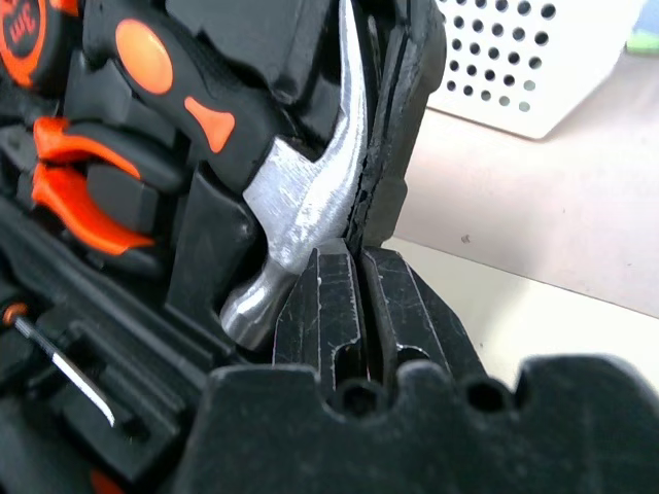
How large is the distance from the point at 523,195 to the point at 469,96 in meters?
0.089

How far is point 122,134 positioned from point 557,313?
194 millimetres

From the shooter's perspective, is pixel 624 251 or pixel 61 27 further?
pixel 624 251

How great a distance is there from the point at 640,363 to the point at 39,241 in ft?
0.835

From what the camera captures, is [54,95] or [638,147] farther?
[638,147]

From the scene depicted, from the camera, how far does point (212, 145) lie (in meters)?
0.133

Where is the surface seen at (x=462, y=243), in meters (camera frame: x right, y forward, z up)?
(0.072, 0.213, 0.001)

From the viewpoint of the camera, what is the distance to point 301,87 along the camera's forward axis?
0.114 meters

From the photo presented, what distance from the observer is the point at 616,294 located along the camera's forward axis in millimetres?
185

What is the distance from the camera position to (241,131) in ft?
0.409

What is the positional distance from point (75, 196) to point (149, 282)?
54mm

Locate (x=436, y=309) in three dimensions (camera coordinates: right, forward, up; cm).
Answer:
(2.1, 7.7, -1.2)

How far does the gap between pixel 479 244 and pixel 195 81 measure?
0.156m

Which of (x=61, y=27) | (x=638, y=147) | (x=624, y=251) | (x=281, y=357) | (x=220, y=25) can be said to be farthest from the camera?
(x=638, y=147)

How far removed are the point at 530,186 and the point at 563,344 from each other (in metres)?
0.111

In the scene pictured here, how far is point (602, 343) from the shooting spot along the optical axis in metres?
0.167

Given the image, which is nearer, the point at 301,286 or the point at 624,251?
the point at 301,286

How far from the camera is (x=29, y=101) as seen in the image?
19.7 cm

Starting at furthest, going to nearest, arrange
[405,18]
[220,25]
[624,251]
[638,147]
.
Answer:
[638,147] > [624,251] > [220,25] > [405,18]

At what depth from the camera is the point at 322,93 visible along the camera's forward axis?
115 mm

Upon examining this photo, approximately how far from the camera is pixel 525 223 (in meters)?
0.221

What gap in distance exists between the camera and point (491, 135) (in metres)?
0.286

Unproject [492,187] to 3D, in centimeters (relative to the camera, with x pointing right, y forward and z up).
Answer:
(10.1, 24.5, 3.5)
